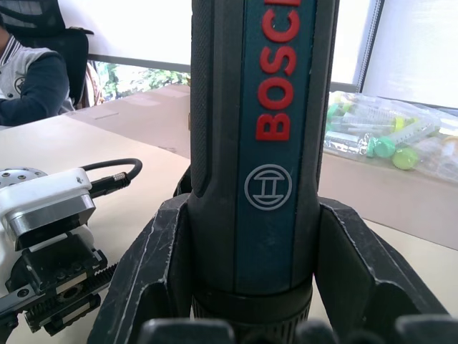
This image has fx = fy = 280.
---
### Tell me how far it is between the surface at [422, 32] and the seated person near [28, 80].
123.1 cm

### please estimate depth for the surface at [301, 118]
6.3 cm

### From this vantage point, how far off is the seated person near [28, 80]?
100.6 cm

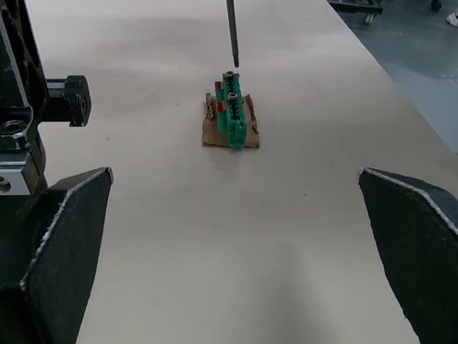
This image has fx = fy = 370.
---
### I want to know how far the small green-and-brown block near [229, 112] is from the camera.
16.9 cm

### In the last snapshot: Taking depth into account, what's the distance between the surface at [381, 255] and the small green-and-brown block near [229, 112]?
9.8 cm

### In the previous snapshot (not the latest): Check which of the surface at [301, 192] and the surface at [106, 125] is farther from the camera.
The surface at [106, 125]

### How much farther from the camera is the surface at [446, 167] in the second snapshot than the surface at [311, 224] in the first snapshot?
10.2 cm

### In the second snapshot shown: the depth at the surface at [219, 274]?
12.9 cm

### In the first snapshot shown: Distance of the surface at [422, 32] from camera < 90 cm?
Yes

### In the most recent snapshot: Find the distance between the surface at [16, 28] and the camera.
7.2 cm

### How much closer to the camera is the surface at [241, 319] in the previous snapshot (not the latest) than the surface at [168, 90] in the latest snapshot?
12.8 cm

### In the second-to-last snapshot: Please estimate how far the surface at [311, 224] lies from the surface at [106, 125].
59.9 cm

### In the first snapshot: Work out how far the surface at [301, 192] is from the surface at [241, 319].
3.9 cm

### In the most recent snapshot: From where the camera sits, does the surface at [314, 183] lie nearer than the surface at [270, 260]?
No

